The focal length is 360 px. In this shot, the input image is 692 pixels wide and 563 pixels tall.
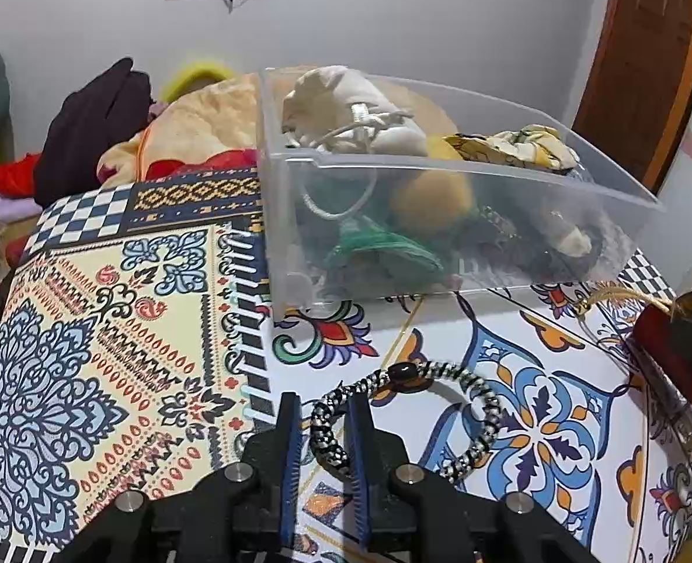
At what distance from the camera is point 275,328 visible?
0.154 meters

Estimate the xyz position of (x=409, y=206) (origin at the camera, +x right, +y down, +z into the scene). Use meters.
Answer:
(0.024, -0.028, 0.132)

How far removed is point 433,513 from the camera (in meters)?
0.061

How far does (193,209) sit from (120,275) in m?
0.069

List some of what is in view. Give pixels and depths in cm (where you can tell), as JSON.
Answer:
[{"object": "wooden door", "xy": [648, 42]}, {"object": "clear plastic bin", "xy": [625, 188]}, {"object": "black-and-white braided hair band", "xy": [473, 391]}, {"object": "patterned bed cover", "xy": [93, 346], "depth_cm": 13.2}]

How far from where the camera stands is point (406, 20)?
1.304 metres

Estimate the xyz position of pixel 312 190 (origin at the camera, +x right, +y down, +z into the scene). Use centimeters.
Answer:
(-1.1, -3.0, 11.6)

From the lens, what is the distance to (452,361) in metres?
0.152

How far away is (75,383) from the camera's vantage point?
0.386 feet

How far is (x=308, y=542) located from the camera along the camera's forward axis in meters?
0.092

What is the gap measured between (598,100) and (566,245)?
2313mm

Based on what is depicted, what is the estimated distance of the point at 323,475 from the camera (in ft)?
0.361

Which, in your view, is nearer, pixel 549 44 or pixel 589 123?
pixel 549 44

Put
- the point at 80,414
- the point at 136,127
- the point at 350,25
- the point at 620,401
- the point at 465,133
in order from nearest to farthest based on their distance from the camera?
the point at 80,414 → the point at 620,401 → the point at 465,133 → the point at 136,127 → the point at 350,25

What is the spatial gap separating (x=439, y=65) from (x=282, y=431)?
1.864 m

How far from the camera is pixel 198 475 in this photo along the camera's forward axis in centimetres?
10.3

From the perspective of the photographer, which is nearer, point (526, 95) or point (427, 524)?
point (427, 524)

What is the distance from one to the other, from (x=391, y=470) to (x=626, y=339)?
19.9cm
